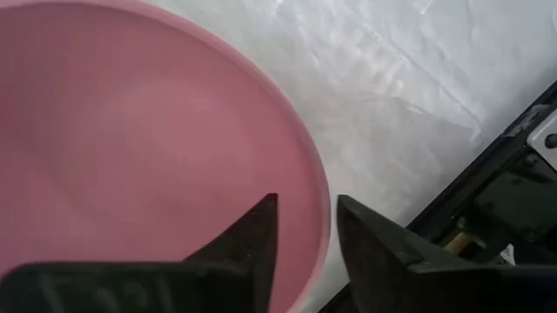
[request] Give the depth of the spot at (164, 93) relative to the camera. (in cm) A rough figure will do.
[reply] I'd estimate 17 cm.
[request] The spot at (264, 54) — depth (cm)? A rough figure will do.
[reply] Its depth is about 16 cm.
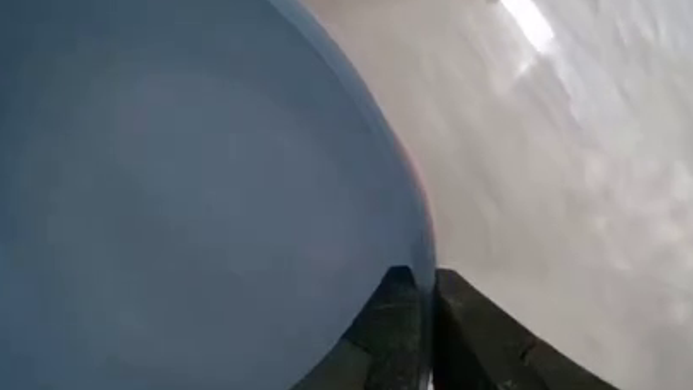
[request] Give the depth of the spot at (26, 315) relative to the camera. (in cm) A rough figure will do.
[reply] I'd estimate 15 cm.
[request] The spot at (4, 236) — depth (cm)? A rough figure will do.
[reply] Its depth is about 15 cm.
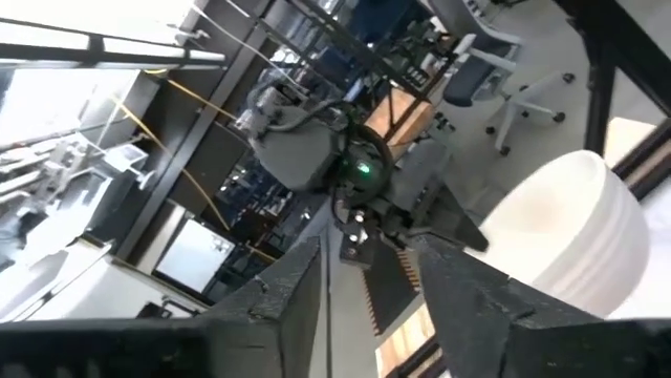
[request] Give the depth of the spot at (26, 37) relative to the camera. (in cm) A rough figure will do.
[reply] I'd estimate 126 cm.
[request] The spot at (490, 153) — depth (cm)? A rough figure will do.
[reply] Its depth is about 258 cm.
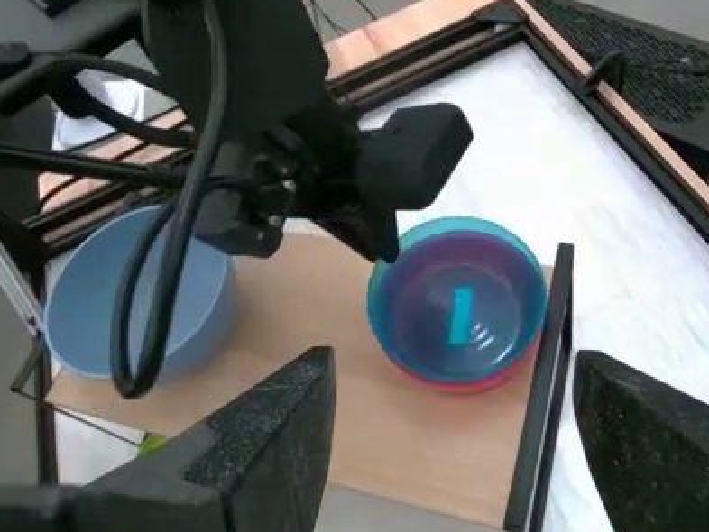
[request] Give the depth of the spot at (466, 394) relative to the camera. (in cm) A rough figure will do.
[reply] I'd estimate 41 cm.
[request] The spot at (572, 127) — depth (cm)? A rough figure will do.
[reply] Its depth is about 69 cm.
